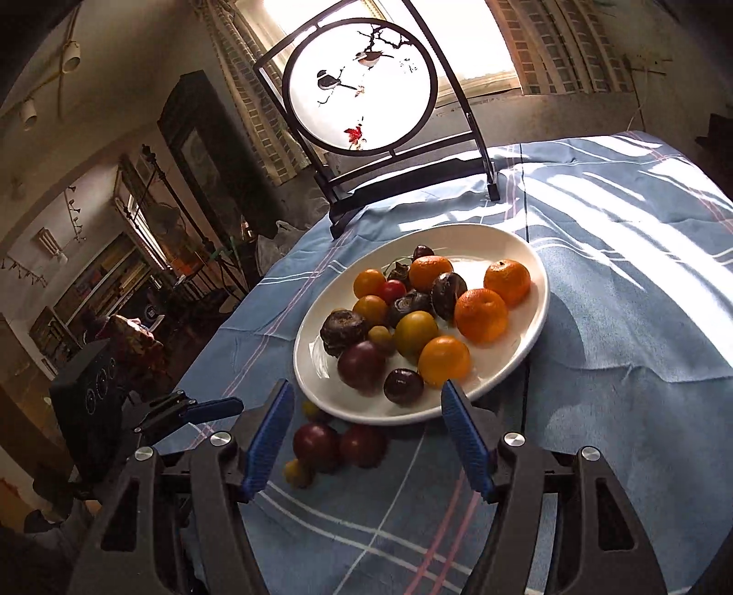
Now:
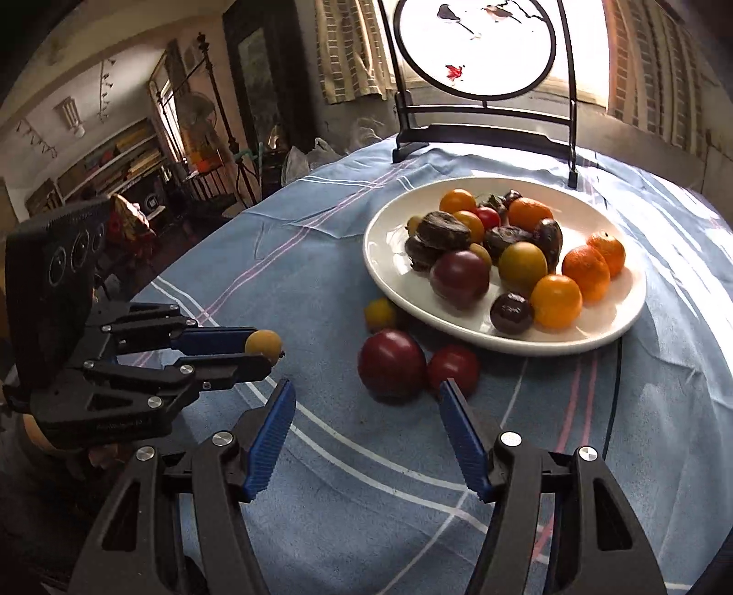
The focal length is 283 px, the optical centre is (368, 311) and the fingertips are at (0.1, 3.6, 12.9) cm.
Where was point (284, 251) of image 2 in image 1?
[254, 362]
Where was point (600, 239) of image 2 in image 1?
[493, 272]
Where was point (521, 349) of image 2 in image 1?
[410, 420]
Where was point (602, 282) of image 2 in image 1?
[495, 322]
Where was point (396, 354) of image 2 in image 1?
[315, 442]
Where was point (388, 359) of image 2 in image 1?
[310, 446]
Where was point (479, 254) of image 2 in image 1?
[375, 338]
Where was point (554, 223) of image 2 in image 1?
[448, 275]
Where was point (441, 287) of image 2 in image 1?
[345, 380]
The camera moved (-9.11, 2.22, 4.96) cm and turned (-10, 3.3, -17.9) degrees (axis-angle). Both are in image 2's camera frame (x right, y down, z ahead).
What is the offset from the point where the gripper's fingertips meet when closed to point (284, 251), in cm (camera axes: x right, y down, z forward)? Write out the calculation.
Same point in image 1: (254, 362)
Lens distortion: too large to triangulate
Depth ≈ 32.2 cm
Right of the camera ≈ -10.0 cm
Down from the camera ≈ -7.2 cm
Offset = (right, down, depth) - fingertips = (-10.0, -7.2, 32.2) - (0.1, 3.6, 12.9) = (-10.1, -10.8, 19.3) cm
Would the fingertips close on that exact spot? no
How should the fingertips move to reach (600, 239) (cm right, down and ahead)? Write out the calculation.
Same point in image 1: (493, 272)
Lens distortion: too large to triangulate
Depth ≈ 17.4 cm
Right of the camera ≈ 19.7 cm
Down from the camera ≈ -6.2 cm
Offset = (right, down, depth) - fingertips = (19.7, -6.2, 17.4) - (0.1, 3.6, 12.9) = (19.6, -9.8, 4.5) cm
Would the fingertips close on that exact spot? no
